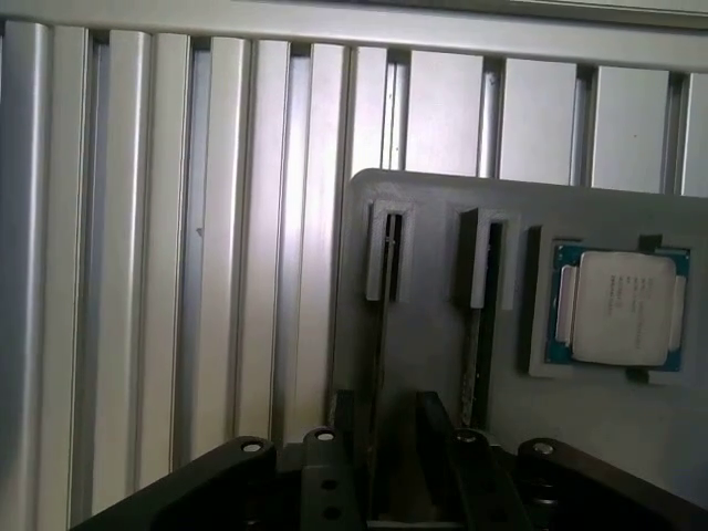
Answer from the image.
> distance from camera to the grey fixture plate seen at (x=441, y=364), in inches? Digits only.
6.8
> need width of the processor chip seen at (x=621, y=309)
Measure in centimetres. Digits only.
5.0
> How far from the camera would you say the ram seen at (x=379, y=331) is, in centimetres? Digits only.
16.8
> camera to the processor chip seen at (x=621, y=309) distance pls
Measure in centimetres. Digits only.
16.1
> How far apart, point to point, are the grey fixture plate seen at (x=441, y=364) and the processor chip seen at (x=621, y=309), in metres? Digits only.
0.070
